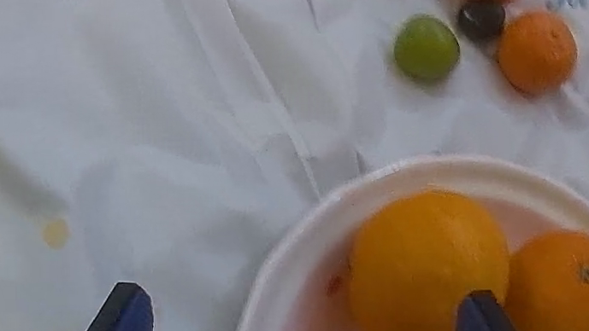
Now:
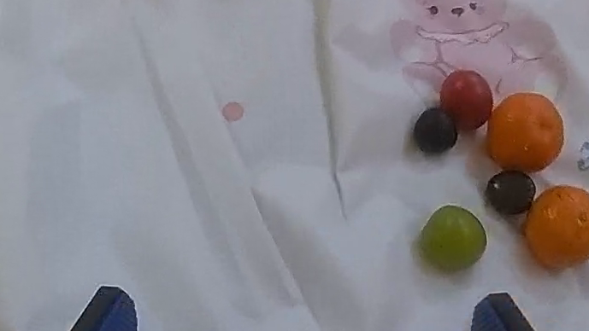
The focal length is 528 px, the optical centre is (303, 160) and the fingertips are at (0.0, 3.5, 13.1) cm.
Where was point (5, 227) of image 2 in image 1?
out of view
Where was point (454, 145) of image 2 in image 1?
out of view
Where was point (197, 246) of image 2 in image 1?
[166, 43]
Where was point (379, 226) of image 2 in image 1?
[351, 37]
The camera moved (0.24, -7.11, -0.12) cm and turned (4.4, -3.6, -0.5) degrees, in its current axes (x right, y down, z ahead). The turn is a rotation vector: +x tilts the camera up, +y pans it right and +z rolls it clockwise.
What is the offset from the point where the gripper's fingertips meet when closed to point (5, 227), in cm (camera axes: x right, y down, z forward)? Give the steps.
Same point in image 1: out of view, so can't triangulate
Depth ~ 19.1 cm
Right of the camera ~ -12.2 cm
Down from the camera ~ 2.7 cm
From the fingertips = (right, down, depth) - fingertips = (-12.2, 2.7, 19.1) - (0.0, 3.5, 13.1) = (-12.2, -0.8, 6.0) cm
Is that point where the fingertips would close? no
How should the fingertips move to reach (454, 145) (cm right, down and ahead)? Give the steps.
Same point in image 1: out of view, so can't triangulate
Depth ~ 27.9 cm
Right of the camera ~ 8.2 cm
Down from the camera ~ -0.8 cm
From the fingertips = (right, down, depth) - fingertips = (8.2, -0.8, 27.9) - (0.0, 3.5, 13.1) = (8.2, -4.3, 14.8) cm
Is that point where the fingertips would close? no
